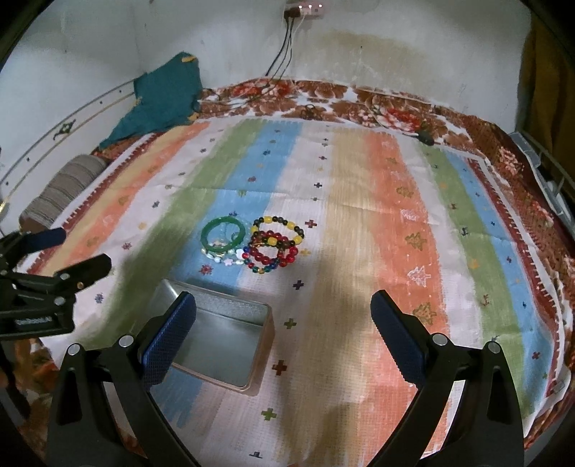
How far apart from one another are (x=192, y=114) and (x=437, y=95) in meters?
1.095

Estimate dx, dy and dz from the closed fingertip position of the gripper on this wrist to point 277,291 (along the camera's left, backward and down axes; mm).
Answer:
(14, -163, 40)

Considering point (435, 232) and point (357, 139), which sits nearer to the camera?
point (435, 232)

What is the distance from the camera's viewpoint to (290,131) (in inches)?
24.16

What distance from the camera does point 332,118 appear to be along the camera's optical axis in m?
0.685

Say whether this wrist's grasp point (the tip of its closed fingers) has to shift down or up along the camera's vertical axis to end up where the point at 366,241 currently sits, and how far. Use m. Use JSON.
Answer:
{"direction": "up", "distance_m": 0.026}

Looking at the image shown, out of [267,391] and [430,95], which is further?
[430,95]

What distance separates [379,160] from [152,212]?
54.8 centimetres

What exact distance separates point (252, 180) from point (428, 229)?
36.8cm

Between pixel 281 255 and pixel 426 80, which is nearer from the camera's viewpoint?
pixel 281 255

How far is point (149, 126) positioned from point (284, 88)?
0.610m

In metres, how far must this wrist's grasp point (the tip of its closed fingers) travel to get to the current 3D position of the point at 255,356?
0.097

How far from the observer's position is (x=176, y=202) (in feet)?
1.372

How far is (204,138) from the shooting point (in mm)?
612

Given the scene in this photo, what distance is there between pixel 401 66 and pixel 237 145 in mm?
796

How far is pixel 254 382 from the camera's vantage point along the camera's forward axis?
0.176 metres

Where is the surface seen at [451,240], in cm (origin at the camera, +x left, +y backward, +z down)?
(-31.5, -33.9, 1.1)

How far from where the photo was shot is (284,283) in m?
0.299

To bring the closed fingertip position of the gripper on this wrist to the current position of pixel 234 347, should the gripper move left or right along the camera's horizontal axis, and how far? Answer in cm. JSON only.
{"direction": "left", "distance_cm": 6.4}

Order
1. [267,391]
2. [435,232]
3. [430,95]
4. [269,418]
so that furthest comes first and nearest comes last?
[430,95], [435,232], [267,391], [269,418]

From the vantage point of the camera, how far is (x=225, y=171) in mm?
487

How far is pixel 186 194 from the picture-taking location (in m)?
0.435

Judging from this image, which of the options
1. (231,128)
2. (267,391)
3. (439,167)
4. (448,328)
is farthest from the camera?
(231,128)

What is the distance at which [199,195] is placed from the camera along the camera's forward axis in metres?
0.430

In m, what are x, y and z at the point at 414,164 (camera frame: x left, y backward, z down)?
(-0.347, -0.506, -0.190)

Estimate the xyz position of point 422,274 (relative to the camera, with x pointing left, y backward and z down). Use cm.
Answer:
(-21.3, -29.9, 6.2)

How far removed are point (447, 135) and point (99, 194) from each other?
1.205m
